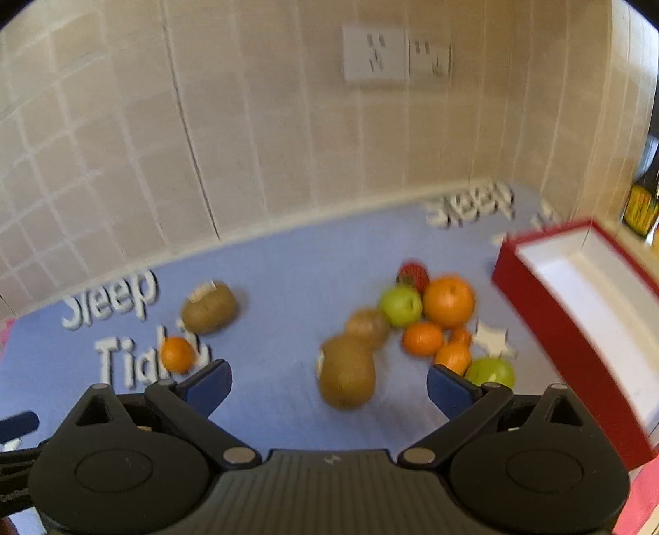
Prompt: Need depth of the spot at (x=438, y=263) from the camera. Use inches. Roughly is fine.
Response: Around 15 in.

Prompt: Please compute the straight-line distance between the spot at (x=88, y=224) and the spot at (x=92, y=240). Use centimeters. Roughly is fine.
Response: Somewhere around 3 cm.

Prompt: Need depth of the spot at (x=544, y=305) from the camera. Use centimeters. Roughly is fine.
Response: It's about 28 cm away.

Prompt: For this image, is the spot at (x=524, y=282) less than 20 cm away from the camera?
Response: No

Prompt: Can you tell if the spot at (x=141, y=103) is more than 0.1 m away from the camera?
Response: Yes

